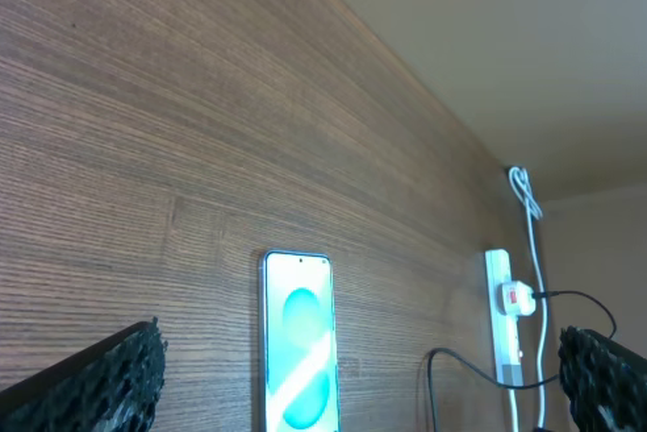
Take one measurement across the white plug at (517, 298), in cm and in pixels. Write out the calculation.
True span ≈ 4.9 cm
Edges: (515, 281), (520, 315)
Span in pixels = √((520 − 515)² + (315 − 281)²) = 34 px
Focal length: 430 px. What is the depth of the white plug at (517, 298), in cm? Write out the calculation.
Distance from the camera = focal length × true span ÷ span in pixels = 430 × 4.9 ÷ 34 = 62.0 cm
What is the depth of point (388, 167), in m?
0.48
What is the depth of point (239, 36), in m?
0.33
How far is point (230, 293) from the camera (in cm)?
27.2
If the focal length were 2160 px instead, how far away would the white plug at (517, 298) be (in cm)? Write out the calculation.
Distance from the camera = focal length × true span ÷ span in pixels = 2160 × 4.9 ÷ 34 = 311.3 cm
